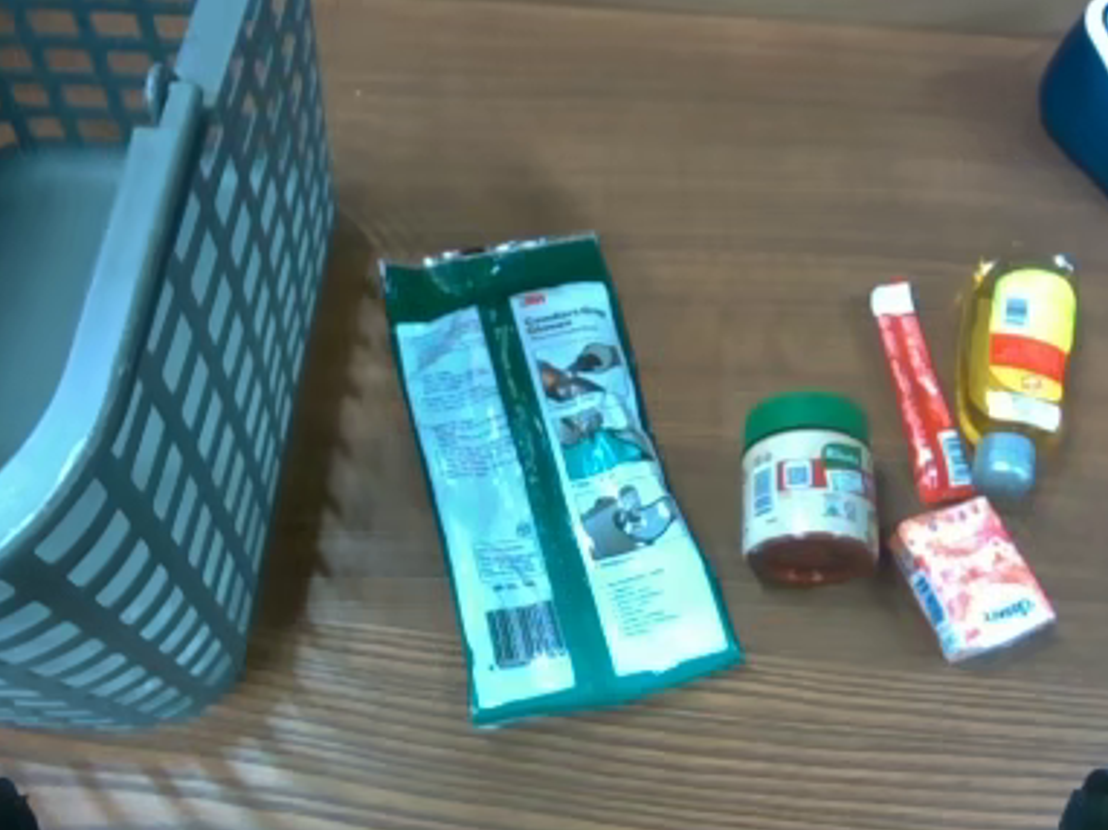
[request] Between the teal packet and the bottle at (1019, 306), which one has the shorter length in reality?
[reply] bottle
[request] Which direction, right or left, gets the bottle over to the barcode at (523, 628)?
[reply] left
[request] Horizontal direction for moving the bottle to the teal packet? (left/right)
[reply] left
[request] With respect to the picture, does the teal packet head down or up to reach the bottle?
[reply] up
